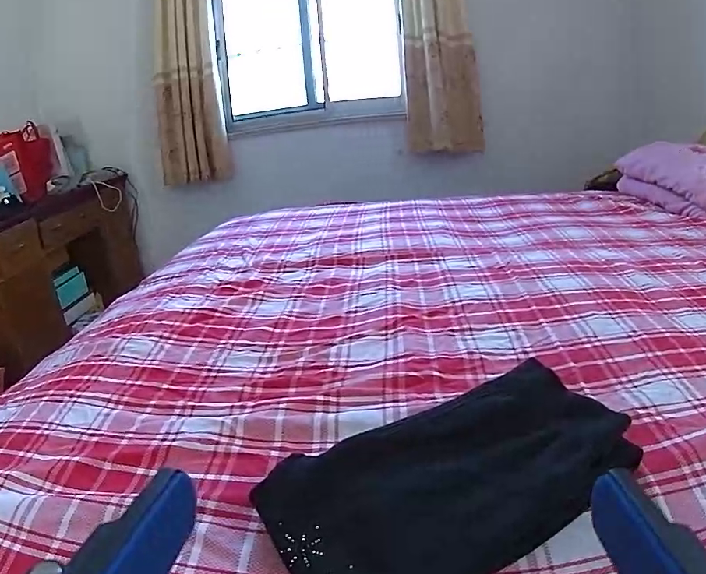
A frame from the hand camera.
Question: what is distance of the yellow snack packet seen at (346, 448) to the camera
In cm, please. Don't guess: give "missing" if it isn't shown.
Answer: missing

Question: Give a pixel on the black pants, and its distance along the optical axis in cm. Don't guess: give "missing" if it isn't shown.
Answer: (443, 504), 31.1 centimetres

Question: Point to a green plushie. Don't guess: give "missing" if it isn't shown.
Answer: missing

